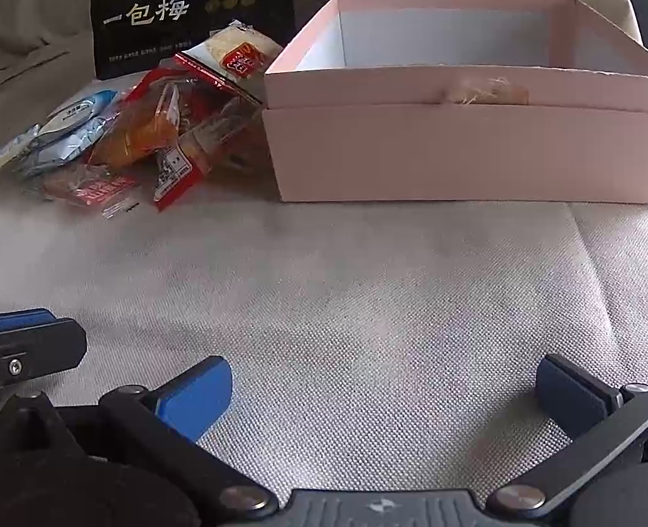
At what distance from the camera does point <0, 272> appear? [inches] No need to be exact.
9
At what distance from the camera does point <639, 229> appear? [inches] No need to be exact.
7
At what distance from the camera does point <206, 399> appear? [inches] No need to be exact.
5
